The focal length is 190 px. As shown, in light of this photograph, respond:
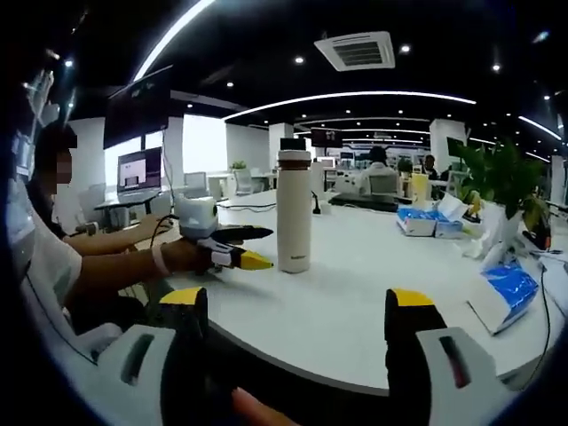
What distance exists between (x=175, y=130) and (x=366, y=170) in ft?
15.569

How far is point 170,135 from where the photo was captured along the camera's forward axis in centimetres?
391.2

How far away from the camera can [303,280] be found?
326 millimetres

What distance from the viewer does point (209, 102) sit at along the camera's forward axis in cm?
405.9

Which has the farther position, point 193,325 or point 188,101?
point 188,101

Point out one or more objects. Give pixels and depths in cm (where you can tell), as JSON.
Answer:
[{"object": "person", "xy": [36, 240]}, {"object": "potted plant", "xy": [501, 191]}, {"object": "table", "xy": [355, 302], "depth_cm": 25.7}]

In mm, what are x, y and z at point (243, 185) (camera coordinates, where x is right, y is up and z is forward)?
(-1038, 449, 3776)

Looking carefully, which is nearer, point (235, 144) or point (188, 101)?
point (188, 101)

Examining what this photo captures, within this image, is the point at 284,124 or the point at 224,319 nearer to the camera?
the point at 224,319

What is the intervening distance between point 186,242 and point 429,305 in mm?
359

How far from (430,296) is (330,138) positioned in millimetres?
3361

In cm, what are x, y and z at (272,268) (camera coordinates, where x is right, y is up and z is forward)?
(-4.3, -12.8, 37.2)

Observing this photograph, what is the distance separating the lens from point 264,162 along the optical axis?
6804 mm

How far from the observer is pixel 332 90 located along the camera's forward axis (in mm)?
3833

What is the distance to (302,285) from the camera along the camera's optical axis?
1.022ft

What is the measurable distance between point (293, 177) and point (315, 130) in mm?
3185

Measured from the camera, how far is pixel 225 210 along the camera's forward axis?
0.858m

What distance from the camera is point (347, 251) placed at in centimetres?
43.1
